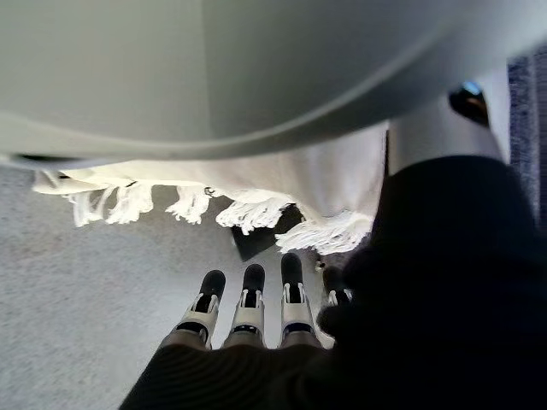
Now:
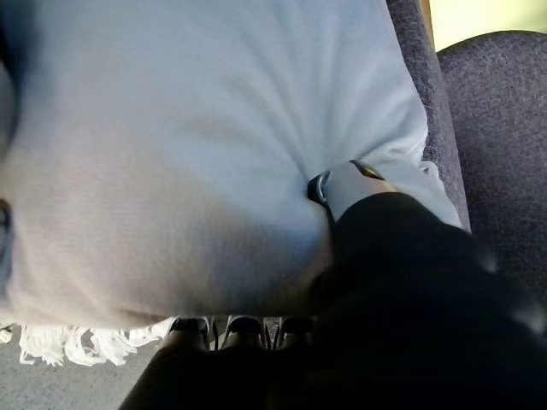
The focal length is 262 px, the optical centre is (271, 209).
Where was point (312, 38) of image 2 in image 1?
out of view
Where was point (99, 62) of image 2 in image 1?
out of view
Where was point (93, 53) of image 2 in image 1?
out of view
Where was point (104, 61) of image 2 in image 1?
out of view
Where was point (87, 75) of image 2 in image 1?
out of view
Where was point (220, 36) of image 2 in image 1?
out of view
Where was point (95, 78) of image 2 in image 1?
out of view
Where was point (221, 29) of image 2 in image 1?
out of view
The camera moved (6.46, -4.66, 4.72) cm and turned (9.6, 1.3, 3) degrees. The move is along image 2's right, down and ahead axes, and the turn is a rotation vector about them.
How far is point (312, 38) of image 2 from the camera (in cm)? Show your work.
Match in image 1: out of view, so can't triangulate
Estimated depth ≈ 10.6 cm
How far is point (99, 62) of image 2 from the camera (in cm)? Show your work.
Match in image 1: out of view, so can't triangulate
Estimated depth ≈ 7.6 cm
